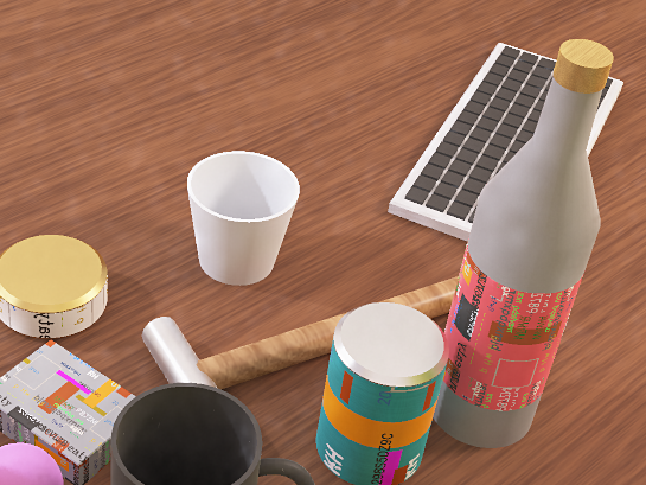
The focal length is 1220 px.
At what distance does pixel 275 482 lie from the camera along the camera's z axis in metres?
0.82

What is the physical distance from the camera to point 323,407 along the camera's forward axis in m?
0.82

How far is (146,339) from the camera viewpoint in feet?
2.90

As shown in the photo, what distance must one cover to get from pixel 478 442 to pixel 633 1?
0.70m

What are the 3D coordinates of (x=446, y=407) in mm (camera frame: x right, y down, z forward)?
(86, 115, 862)

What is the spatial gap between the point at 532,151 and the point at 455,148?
0.37 m

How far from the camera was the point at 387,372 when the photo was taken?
75.8 cm

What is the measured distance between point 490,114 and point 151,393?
545 mm

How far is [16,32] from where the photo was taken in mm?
1198

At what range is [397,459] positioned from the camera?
2.644 feet

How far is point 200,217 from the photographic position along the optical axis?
0.92m

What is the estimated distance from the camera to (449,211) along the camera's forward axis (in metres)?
1.03

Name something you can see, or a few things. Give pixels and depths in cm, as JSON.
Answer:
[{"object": "can", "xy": [50, 286], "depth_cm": 88.7}, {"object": "bottle", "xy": [524, 263], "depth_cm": 75.5}, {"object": "cup", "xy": [241, 198], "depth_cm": 98.5}]

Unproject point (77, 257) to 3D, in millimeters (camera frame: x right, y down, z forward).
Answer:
(-184, 12, 913)
